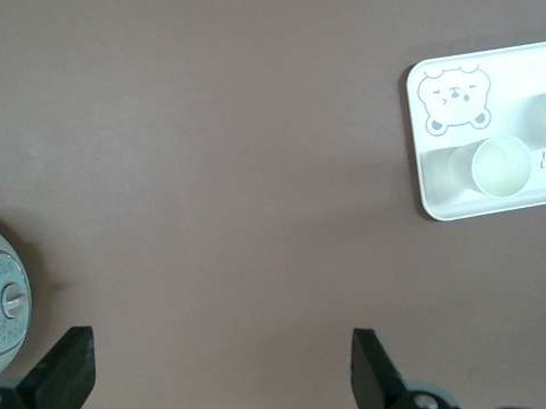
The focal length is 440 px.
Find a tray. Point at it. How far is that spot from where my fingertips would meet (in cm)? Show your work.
Where the fingertips would meet: at (222, 352), depth: about 16.4 cm
Tray: at (511, 86), depth: about 60.3 cm
Forward = object depth - fingertip depth = 60.3 - 16.4 = 43.9 cm
Right of the fingertips: about 37.3 cm
Down from the fingertips: about -20.2 cm
Distance = sqrt(forward^2 + right^2 + down^2) = sqrt(43.9^2 + 37.3^2 + (-20.2)^2) = 61.0 cm
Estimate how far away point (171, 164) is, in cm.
59.3
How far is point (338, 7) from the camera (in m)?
0.590
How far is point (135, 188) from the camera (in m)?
0.593
